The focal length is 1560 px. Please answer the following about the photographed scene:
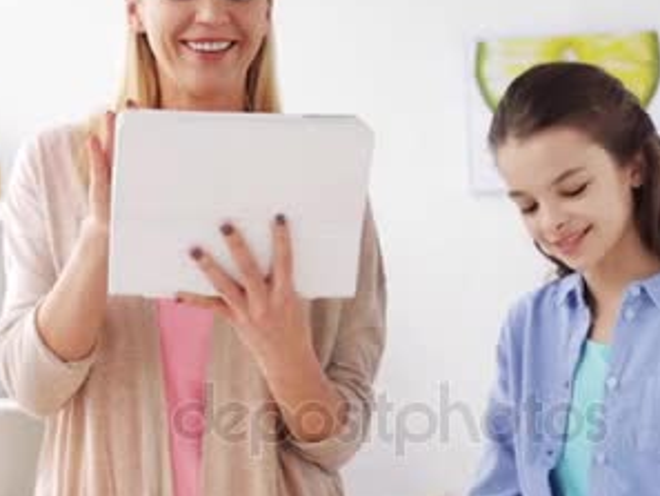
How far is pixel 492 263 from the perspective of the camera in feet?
12.4

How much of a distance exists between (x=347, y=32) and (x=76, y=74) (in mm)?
717

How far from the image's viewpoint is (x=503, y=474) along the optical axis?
72.5 inches

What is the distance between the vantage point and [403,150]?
3843mm

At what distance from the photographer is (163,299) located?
181 cm

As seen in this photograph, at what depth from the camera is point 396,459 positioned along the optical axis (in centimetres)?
380

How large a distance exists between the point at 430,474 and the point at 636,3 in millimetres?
1241

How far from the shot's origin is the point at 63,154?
1852 millimetres

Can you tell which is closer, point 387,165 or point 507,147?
point 507,147

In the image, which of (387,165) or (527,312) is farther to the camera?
(387,165)

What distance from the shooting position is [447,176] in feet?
12.5

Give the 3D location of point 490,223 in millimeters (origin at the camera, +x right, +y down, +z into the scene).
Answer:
(390, -60, 3798)

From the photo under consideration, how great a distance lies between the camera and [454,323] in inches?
150

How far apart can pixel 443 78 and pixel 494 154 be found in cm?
207

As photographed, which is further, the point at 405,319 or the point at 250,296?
the point at 405,319

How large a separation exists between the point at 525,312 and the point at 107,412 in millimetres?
512

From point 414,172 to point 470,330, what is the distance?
0.41 m

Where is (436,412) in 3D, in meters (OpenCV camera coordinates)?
(0.26, 0.40, 3.78)

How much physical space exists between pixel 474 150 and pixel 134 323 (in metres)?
2.08

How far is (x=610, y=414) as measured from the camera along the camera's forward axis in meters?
1.75

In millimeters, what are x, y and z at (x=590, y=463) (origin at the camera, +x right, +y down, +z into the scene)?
(292, 242, 1738)
